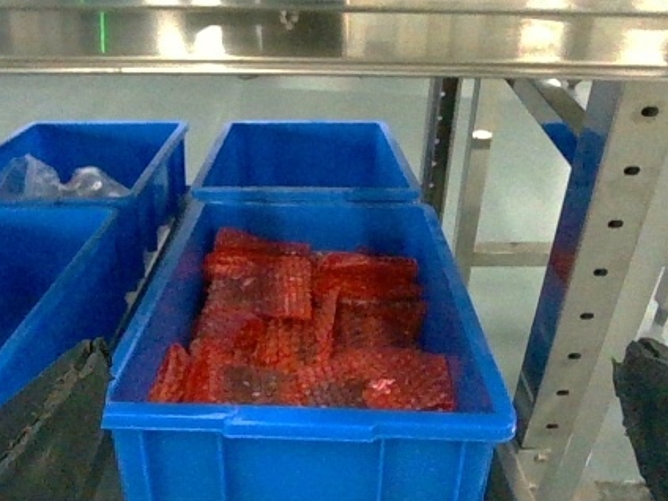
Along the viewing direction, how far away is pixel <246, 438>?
20.5 inches

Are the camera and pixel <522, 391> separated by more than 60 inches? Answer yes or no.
No

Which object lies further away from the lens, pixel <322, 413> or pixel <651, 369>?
Pixel <322, 413>

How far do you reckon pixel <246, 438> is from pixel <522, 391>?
12.3 inches

